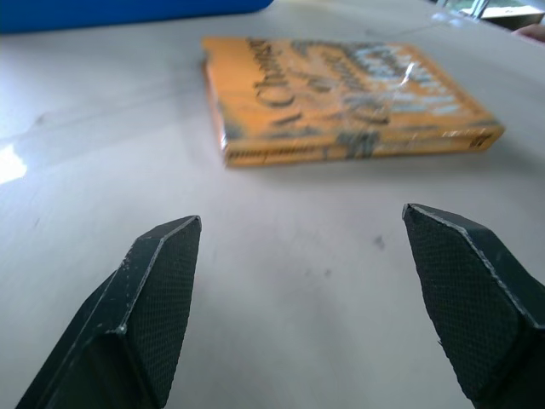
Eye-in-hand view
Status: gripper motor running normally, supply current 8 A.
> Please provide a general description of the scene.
An orange book with dark and pale lettering on its cover lies flat on a pale, glossy surface. Two dark gripper fingers with textured inner faces extend into view from the lower corners. Part of a blue object is visible at the upper left.
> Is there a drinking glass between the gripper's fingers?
No, there is not.
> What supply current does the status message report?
8 A
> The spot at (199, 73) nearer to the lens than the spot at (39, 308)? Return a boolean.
False
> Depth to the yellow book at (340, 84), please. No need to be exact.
Around 10 inches.
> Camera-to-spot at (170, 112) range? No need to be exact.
Around 10 inches.
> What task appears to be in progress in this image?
The gripper appears to be positioned to pick up an item from the surface.
